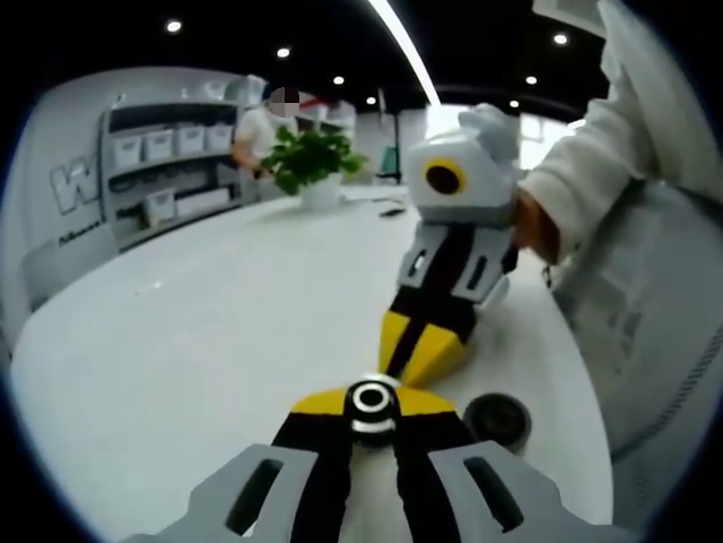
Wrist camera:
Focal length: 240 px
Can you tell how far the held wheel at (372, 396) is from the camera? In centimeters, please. roughly 12.0 cm
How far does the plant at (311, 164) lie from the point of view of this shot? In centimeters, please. roughly 68.6 cm
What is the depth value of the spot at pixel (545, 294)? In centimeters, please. roughly 24.4 cm
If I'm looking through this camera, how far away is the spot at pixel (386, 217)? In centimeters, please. roughly 63.4 cm
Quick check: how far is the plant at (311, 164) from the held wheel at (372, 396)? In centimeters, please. roughly 72.7 cm
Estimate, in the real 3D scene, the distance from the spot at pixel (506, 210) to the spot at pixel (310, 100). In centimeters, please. roughly 434.0 cm
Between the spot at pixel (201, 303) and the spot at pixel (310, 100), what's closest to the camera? the spot at pixel (201, 303)
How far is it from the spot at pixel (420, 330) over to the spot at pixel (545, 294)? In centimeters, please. roughly 21.0 cm
